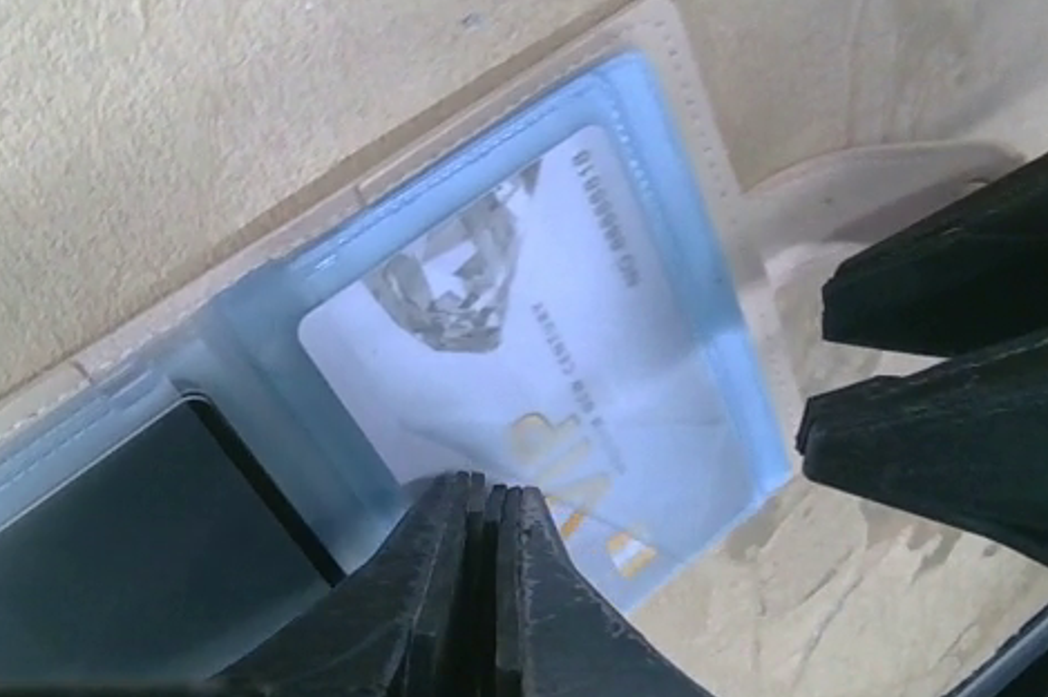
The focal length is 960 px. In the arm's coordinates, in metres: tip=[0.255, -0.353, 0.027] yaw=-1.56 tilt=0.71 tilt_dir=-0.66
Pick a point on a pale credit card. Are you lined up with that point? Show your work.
Pale credit card: pixel (508, 358)
Spot straight below the gripper: (451, 466)
Error right in the image ≈ 0.009 m
Error up in the image ≈ 0.019 m
Image right, in the arm's axes = (cos(yaw), sin(yaw)) = (cos(-1.56), sin(-1.56)) = (0.011, -1.000)
Image up, in the arm's axes = (-sin(yaw), cos(yaw)) = (1.000, 0.011)
Move = error right * image right + error up * image up = 0.009 * (0.011, -1.000) + 0.019 * (1.000, 0.011) = (0.019, -0.009) m
Goal = tip + move = (0.255, -0.353) + (0.019, -0.009) = (0.274, -0.362) m
Distance to move = sqrt(0.019^2 + (-0.009)^2) = 0.021 m
Lined up (within 0.02 m)? 0.021 >= 0.02, so no
